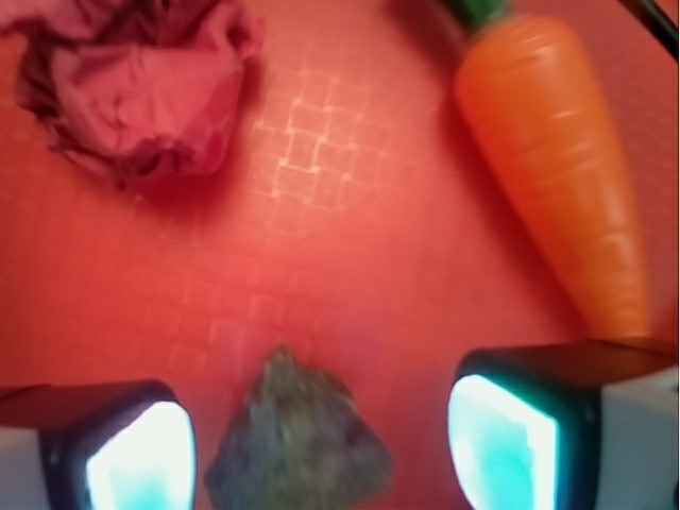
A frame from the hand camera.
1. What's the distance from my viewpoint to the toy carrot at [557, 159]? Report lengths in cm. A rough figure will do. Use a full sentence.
Along the camera's viewing axis, the toy carrot at [557, 159] is 7 centimetres out.
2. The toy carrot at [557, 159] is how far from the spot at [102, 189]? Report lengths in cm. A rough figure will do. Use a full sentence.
The segment joining the spot at [102, 189] and the toy carrot at [557, 159] has a length of 10 centimetres.
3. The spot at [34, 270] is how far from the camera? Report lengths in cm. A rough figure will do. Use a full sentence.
Relative to the camera, the spot at [34, 270] sits at a depth of 8 centimetres.
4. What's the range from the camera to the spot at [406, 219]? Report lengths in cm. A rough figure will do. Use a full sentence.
The z-distance from the camera to the spot at [406, 219] is 9 centimetres.
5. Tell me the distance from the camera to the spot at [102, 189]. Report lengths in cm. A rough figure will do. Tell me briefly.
The spot at [102, 189] is at a depth of 8 centimetres.
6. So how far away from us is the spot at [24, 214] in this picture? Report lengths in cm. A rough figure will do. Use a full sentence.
The distance between the lens and the spot at [24, 214] is 8 centimetres.
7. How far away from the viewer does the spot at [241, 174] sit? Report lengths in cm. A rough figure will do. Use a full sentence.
The range from the camera to the spot at [241, 174] is 8 centimetres.
